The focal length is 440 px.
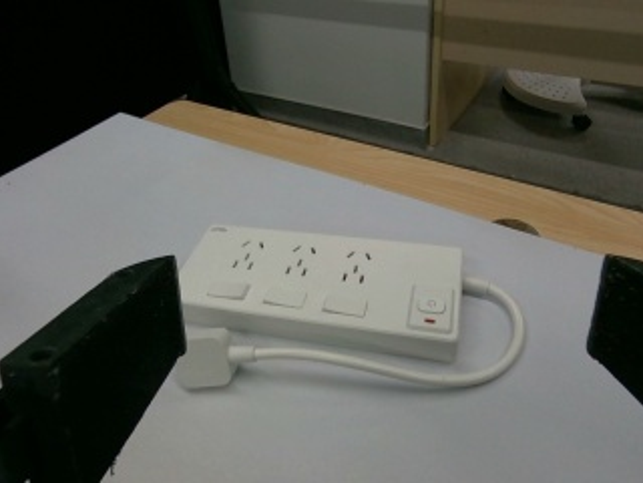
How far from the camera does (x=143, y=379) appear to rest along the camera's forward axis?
0.259 ft

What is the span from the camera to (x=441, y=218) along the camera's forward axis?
1.277ft

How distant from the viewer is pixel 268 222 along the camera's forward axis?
0.416 m

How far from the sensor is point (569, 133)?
1569 millimetres

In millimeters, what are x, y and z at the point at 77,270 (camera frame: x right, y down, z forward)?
(-217, 26, 399)

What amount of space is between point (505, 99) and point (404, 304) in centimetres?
179.9

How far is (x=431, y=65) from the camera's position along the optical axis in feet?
4.636

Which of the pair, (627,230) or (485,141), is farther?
(485,141)

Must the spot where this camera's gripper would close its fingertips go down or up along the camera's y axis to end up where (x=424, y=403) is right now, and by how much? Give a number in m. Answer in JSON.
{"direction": "down", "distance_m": 0.094}

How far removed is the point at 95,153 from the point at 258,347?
0.386m

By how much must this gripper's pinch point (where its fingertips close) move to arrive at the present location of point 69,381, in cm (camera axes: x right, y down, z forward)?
(-5.0, 1.3, -5.0)

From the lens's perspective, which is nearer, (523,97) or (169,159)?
(169,159)

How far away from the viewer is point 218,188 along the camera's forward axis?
46.8cm

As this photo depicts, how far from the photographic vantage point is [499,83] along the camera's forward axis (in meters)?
1.925

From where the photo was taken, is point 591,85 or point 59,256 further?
point 591,85

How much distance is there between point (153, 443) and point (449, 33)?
1.398 meters

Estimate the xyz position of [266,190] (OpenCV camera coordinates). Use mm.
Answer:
(-56, -53, 455)

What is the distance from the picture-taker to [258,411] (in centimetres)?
27.8

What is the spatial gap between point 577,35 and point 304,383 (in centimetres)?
130.0

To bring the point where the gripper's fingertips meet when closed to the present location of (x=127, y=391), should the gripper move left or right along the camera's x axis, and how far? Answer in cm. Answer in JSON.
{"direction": "left", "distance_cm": 4.7}

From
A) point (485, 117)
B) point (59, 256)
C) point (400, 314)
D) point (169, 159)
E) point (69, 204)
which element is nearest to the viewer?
point (400, 314)

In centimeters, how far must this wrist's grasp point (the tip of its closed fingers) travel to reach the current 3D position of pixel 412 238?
27.1

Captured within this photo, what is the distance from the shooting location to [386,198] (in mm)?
420

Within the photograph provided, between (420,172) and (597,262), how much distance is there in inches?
8.21

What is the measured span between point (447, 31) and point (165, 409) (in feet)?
4.521

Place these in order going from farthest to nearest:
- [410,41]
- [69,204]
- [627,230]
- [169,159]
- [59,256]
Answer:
[410,41], [169,159], [69,204], [59,256], [627,230]

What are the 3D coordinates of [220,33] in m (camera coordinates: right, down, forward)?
(-0.358, -0.738, 1.564)
